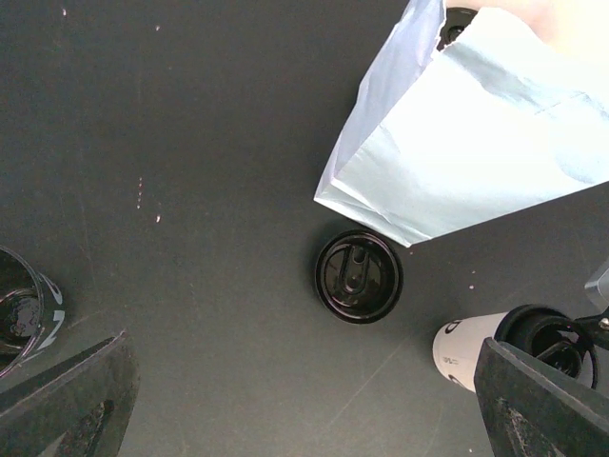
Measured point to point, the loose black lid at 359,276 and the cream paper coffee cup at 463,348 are 4.5 inches apart.
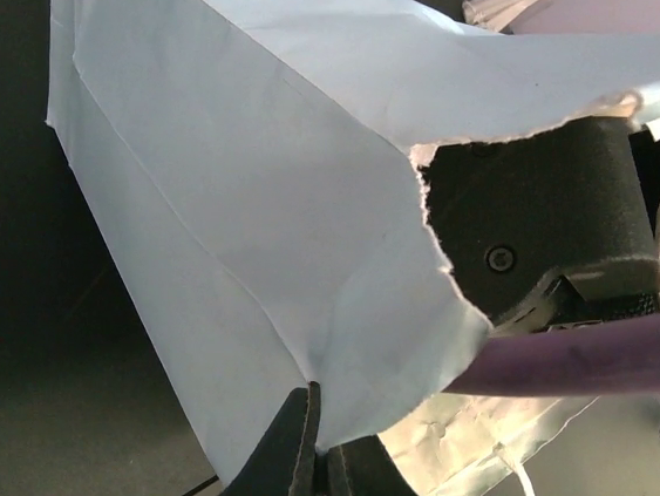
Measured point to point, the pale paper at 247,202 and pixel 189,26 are 2.4 inches apart.
